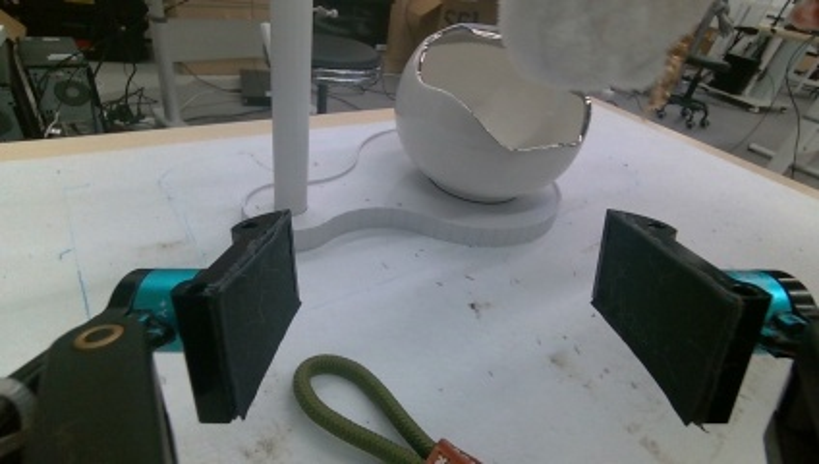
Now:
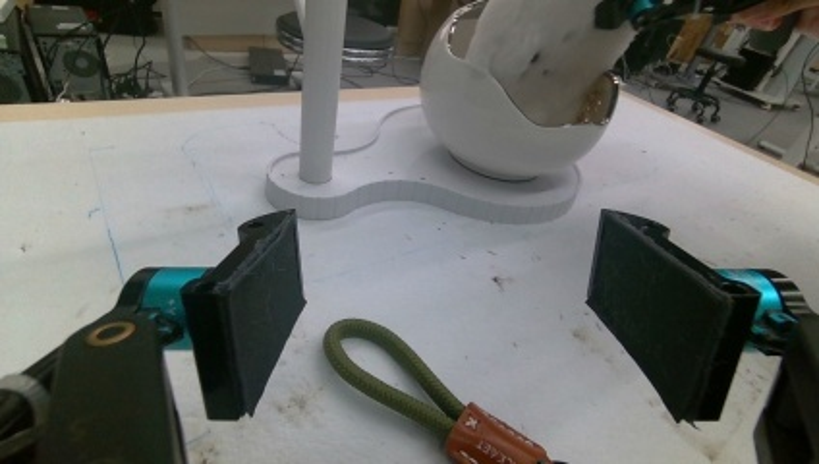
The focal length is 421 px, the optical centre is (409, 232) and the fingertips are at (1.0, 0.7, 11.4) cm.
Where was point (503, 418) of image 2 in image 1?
[475, 454]
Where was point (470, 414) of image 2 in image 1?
[440, 452]
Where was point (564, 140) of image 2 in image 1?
[540, 159]
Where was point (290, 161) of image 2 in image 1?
[266, 192]
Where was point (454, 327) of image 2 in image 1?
[429, 358]
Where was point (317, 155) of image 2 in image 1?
[291, 186]
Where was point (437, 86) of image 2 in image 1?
[410, 111]
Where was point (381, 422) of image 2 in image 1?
[350, 462]
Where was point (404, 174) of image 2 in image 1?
[381, 201]
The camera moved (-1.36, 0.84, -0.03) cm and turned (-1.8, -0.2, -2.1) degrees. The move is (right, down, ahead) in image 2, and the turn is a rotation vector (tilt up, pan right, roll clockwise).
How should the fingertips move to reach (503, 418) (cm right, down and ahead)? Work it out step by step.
Same point in image 1: (475, 454)
Lens distortion: small
Corrected for the turn = (475, 454) rotated by (1.8, 0.2, 2.1) degrees = (468, 440)
Parallax in x = 468 - 503 = -35 px
Pixels from centre = 468 - 409 = 59 px
Depth = (focal length * move right - pixels from centre * move ahead) / parallax = (421 * (-1.36) - 59 * (-0.03)) / (-35) = (-572.56 - (-1.77)) / (-35) = -570.79 / (-35) = 16.3 cm
Right of the camera = (x - centre x) * depth / focal length = (503 - 409) * 16.3 / 421 = 3.6 cm
Down from the camera = (y - centre y) * depth / focal length = (418 - 232) * 16.3 / 421 = 7.2 cm
Offset = (right, down, depth) - fingertips = (3.6, 7.2, 16.3) - (1.0, 0.7, 11.4) = (2.6, 6.5, 4.9) cm
Between the fingers? no
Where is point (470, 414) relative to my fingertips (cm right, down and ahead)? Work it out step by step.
Same point in image 1: (440, 452)
Lens distortion: small
Corrected for the turn = (440, 452) rotated by (1.8, 0.2, 2.1) degrees = (433, 436)
Parallax in x = 433 - 470 = -37 px
Pixels from centre = 433 - 409 = 24 px
Depth = (focal length * move right - pixels from centre * move ahead) / parallax = (421 * (-1.36) - 24 * (-0.03)) / (-37) = (-572.56 - (-0.72)) / (-37) = -571.84 / (-37) = 15.5 cm
Right of the camera = (x - centre x) * depth / focal length = (470 - 409) * 15.5 / 421 = 2.2 cm
Down from the camera = (y - centre y) * depth / focal length = (414 - 232) * 15.5 / 421 = 6.7 cm
Offset = (right, down, depth) - fingertips = (2.2, 6.7, 15.5) - (1.0, 0.7, 11.4) = (1.2, 6.0, 4.1) cm
Between the fingers? no
